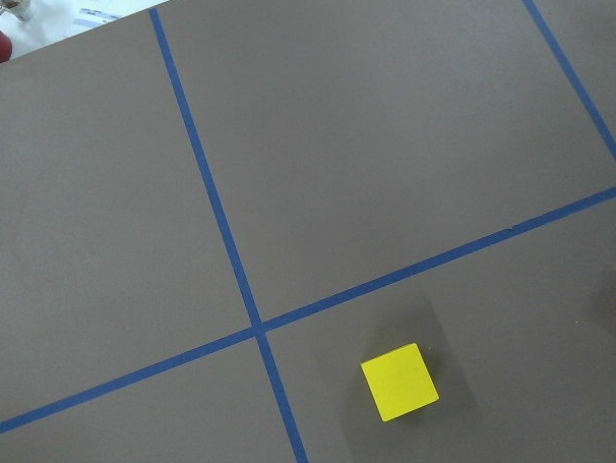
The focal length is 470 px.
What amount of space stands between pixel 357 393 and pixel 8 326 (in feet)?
1.19

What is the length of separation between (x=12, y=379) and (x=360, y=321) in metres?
0.35

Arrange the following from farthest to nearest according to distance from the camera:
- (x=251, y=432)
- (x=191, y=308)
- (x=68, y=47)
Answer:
1. (x=68, y=47)
2. (x=191, y=308)
3. (x=251, y=432)

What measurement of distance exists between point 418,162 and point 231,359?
27.7 centimetres

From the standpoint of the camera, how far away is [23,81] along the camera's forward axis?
22.10 inches

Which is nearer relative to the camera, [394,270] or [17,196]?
[394,270]

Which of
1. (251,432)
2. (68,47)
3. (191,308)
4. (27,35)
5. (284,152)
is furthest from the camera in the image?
(27,35)

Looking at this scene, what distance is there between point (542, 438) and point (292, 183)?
34.0 centimetres

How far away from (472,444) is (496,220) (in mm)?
214

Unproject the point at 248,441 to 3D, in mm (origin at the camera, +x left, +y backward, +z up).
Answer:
(56, -445, -197)

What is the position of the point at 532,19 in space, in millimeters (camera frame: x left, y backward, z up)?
(-250, -522, 236)

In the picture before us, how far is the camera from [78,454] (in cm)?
45.5

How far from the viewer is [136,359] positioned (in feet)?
1.55

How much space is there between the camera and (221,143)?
51.9cm

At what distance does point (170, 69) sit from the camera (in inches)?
21.54

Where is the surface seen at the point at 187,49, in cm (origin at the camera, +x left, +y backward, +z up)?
(14.0, -55.1, 21.2)

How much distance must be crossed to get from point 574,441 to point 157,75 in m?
0.57

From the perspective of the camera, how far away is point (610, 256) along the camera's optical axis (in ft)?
1.49

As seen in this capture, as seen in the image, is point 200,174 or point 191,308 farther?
point 200,174

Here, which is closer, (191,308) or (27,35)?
(191,308)

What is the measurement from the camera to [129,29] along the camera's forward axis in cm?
56.5

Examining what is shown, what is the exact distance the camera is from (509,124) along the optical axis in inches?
19.53

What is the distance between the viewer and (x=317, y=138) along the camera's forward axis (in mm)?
511
